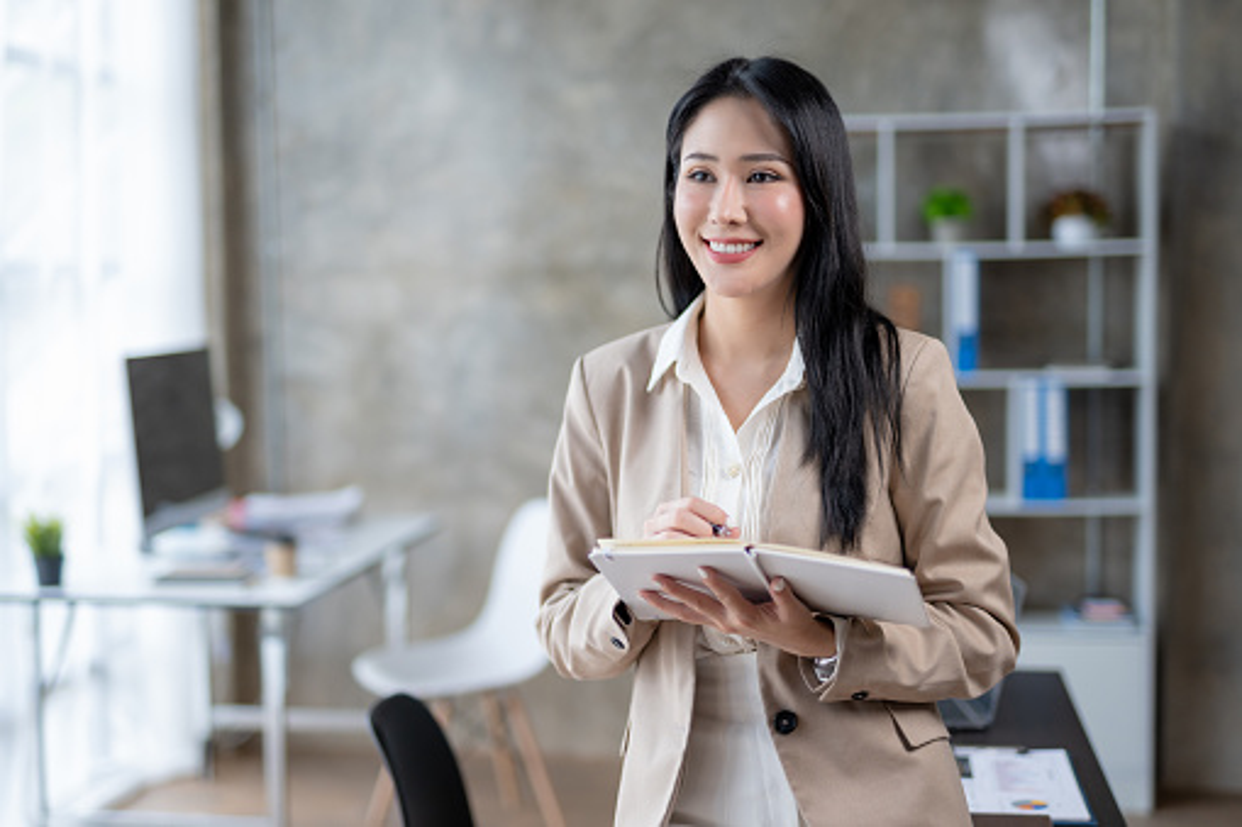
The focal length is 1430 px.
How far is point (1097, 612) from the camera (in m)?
4.39
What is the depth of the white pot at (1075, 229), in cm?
426.2
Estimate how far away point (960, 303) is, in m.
4.30
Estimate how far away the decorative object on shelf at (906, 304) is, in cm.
443.0
